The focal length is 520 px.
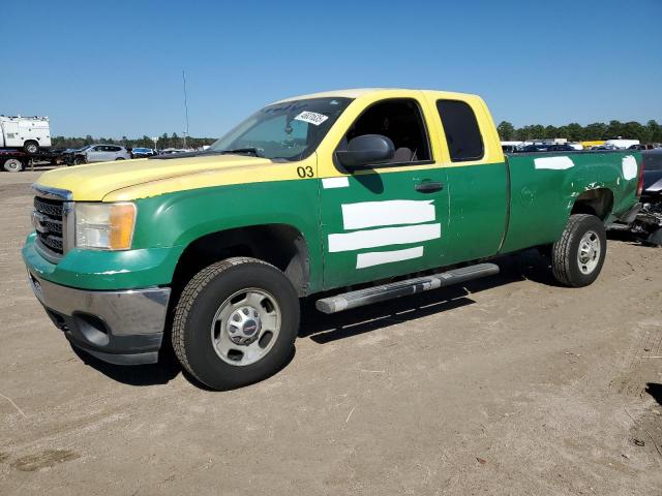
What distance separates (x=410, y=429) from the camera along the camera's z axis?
2895 mm

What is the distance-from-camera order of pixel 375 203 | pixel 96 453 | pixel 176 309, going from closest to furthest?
pixel 96 453, pixel 176 309, pixel 375 203

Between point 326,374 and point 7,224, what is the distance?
952cm

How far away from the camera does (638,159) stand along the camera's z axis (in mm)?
6168

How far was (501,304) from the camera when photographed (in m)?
5.22

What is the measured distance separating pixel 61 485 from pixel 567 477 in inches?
92.9

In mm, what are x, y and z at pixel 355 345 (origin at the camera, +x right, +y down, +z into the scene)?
(191, 767, 4117)

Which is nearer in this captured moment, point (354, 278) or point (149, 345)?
point (149, 345)

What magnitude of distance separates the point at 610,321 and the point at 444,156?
214 cm

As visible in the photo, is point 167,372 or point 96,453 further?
point 167,372

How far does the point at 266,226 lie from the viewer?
11.3 feet

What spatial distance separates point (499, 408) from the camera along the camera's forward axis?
3.11 m

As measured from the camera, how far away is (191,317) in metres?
3.08

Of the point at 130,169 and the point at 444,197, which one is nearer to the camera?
the point at 130,169

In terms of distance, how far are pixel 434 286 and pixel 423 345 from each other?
470 millimetres

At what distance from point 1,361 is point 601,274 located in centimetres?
630

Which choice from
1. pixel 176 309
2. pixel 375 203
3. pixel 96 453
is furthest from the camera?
pixel 375 203

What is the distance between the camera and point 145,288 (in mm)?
2900

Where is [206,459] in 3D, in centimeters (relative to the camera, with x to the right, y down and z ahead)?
(-63, 106, 263)

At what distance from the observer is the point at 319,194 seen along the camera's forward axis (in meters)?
3.52

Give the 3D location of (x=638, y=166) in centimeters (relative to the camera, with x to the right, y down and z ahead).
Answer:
(361, -95, 616)

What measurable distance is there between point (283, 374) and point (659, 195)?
7473 millimetres

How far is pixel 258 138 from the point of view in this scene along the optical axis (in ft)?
14.2
